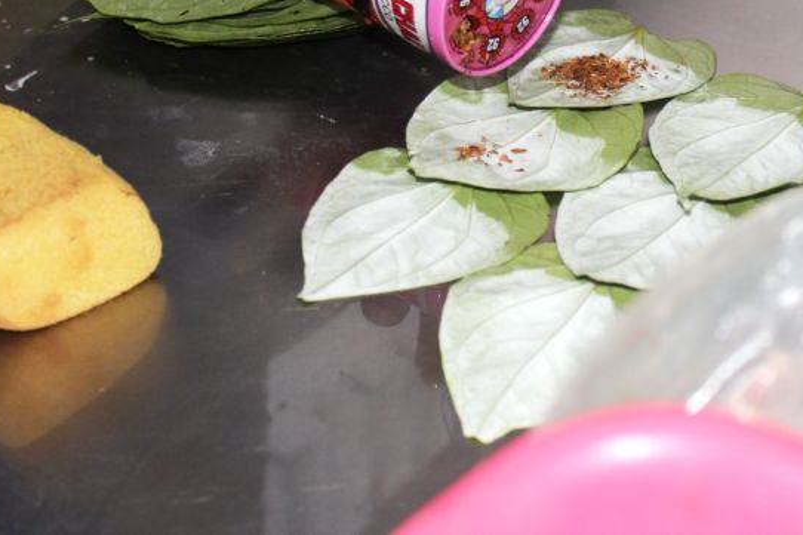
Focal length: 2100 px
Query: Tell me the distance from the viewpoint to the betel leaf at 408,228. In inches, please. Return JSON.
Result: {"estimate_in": 30.8}
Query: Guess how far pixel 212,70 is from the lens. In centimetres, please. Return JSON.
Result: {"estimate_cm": 87.3}
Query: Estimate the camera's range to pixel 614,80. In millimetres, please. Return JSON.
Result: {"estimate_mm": 854}
